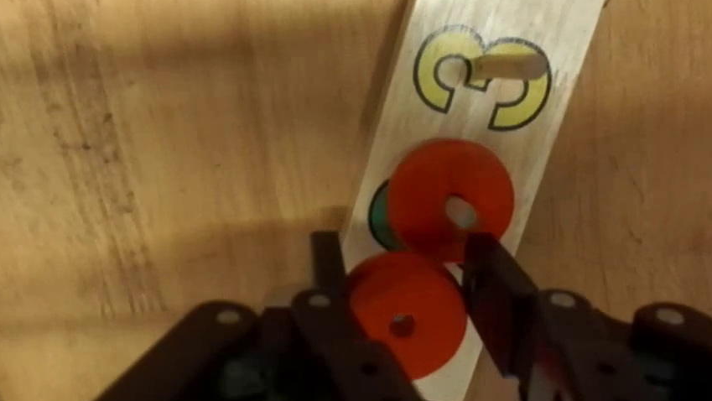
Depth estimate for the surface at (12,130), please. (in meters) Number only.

0.180

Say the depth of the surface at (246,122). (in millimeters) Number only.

189

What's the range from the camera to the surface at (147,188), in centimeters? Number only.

19.0

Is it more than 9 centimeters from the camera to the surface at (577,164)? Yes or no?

yes

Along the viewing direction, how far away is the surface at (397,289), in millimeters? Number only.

158

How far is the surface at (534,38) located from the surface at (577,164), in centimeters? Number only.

4.5

